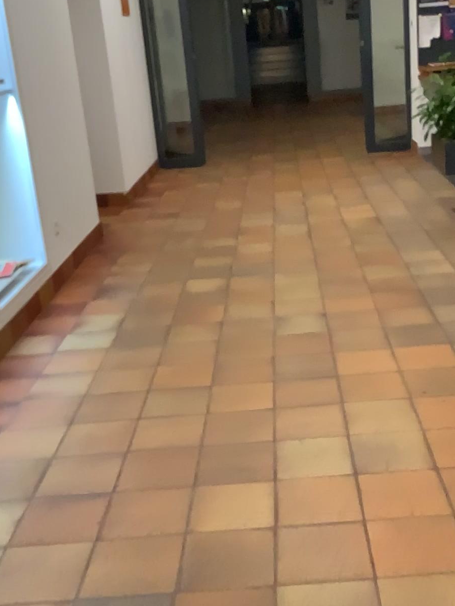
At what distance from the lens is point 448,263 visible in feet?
14.4

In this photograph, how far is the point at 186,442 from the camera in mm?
2812

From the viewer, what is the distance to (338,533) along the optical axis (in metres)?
2.24

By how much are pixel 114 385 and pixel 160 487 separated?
0.84 meters

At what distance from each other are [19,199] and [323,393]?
229 cm

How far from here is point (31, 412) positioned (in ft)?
10.3

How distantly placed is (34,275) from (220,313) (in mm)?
1163

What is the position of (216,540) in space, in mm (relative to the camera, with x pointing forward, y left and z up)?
(2270, 27, -650)

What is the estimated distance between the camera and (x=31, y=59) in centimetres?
482

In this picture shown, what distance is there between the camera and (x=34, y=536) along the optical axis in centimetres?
238

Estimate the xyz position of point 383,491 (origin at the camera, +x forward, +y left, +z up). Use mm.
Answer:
(2399, -461, -555)

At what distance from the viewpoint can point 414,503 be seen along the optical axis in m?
2.33

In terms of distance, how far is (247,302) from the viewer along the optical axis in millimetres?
4141

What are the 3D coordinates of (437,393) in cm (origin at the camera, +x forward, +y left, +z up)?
(296, -77, -33)

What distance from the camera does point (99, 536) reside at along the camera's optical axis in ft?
7.68
